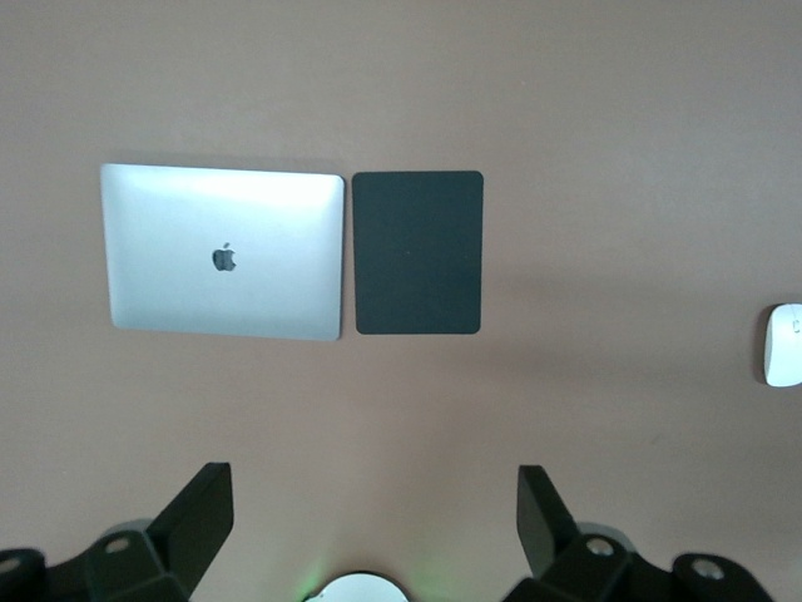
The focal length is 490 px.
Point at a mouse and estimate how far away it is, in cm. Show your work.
Pixel: (782, 344)
Edge pixels: (781, 304), (781, 386)
Apparent size = 386 − 304 = 82 px
Actual size ≈ 11.0 cm
Distance from the camera = focal length × actual size / apparent size = 490 × 11.0 / 82 = 65.7 cm
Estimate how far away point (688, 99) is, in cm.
58.2
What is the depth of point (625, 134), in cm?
59.1
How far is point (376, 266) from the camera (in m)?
0.63
